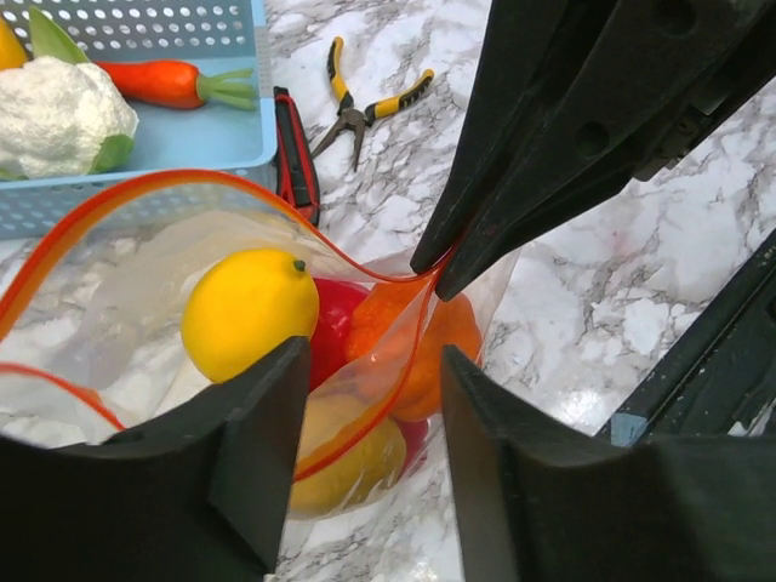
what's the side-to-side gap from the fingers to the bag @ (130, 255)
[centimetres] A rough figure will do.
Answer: Seen from the wrist camera, the bag @ (130, 255) is offset from the fingertips by 22 centimetres to the left.
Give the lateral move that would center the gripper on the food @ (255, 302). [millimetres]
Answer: The left-right offset of the food @ (255, 302) with respect to the end effector is 60 millimetres to the left.
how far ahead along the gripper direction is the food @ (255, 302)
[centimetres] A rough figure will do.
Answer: In the pointing direction, the distance still to close between the jaws and the food @ (255, 302) is 6 centimetres.
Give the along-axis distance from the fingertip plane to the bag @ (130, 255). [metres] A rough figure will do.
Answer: Along where the gripper points, the separation between its tips and the bag @ (130, 255) is 0.21 metres.
